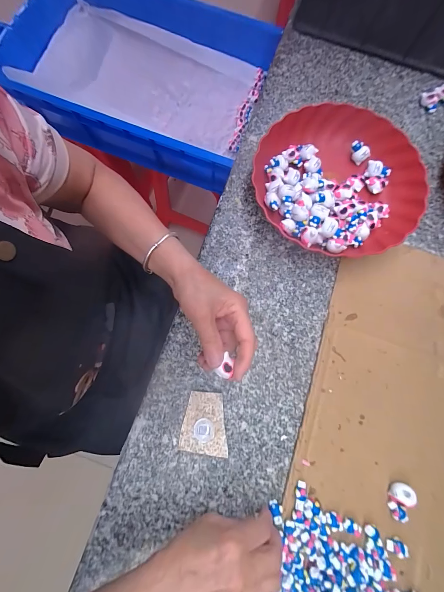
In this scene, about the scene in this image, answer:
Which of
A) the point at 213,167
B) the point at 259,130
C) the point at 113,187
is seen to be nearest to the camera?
the point at 113,187

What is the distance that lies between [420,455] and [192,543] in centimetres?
29.7

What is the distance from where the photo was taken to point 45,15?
64.0cm

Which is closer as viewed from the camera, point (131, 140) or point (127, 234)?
point (127, 234)

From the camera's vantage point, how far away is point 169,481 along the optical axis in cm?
35.3

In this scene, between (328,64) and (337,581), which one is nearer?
(337,581)

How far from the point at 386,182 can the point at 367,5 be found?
0.29 metres

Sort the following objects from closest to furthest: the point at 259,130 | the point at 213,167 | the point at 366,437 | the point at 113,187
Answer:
the point at 113,187, the point at 366,437, the point at 259,130, the point at 213,167

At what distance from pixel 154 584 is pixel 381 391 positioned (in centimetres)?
32.6

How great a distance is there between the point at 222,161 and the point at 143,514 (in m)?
0.58

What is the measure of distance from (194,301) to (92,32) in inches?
38.86

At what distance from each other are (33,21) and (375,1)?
82.6cm

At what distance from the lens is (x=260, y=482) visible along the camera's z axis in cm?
35.9

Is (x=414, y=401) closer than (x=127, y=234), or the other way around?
(x=127, y=234)

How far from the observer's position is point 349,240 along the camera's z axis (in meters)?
0.38

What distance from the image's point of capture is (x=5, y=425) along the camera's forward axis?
29.2 cm

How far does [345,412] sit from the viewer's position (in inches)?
14.39

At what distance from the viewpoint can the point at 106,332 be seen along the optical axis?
1.261ft

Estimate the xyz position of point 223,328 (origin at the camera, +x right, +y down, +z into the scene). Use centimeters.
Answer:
(0.1, 3.6, 31.5)

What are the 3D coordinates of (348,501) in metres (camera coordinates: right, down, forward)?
(0.154, 0.248, 0.355)

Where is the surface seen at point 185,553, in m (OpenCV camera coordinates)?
(-0.037, 0.251, 0.288)

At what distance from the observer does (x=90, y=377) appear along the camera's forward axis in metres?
0.34

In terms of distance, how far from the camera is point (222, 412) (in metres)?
0.36
